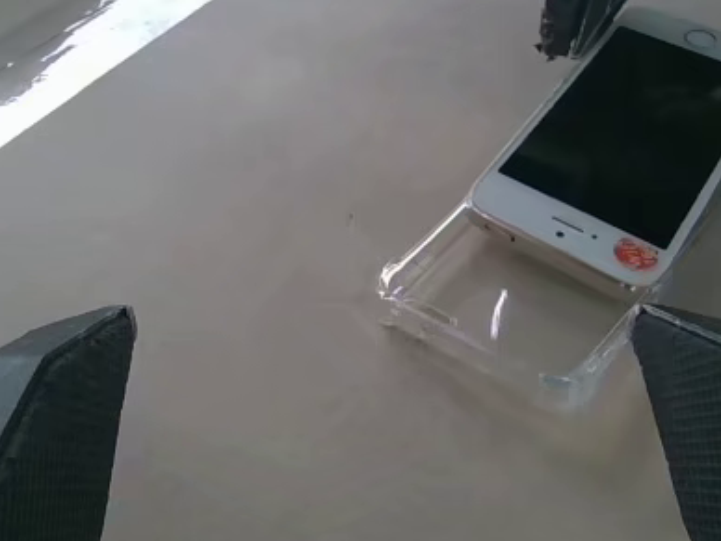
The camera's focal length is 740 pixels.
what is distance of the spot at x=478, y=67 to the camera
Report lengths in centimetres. 25.8
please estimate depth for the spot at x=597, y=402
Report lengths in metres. 0.169
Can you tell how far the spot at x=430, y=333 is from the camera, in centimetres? 18.2
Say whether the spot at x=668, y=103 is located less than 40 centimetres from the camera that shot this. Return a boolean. true
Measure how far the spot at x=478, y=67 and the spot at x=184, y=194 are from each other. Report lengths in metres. 0.114
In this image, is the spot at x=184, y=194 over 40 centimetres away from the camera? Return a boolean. false
